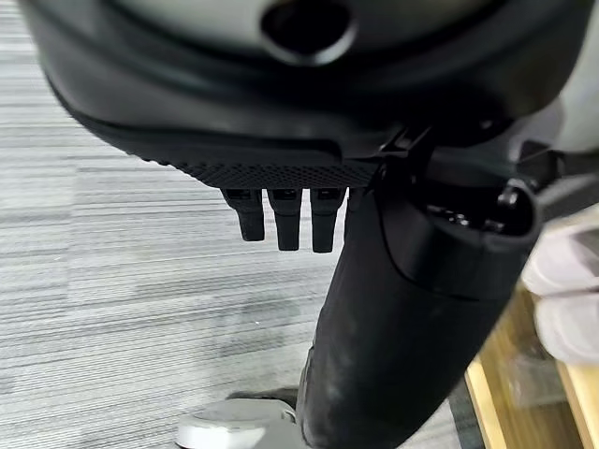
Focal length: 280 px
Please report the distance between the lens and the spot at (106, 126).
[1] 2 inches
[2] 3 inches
1
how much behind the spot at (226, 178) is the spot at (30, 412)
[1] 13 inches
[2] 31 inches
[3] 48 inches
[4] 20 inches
1
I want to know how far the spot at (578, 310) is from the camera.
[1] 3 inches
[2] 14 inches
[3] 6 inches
2
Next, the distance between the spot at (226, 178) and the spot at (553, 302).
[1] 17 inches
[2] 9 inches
1
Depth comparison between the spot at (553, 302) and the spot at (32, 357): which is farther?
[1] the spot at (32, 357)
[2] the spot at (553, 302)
1
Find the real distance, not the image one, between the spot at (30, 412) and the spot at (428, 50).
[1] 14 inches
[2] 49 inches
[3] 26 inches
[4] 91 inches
3
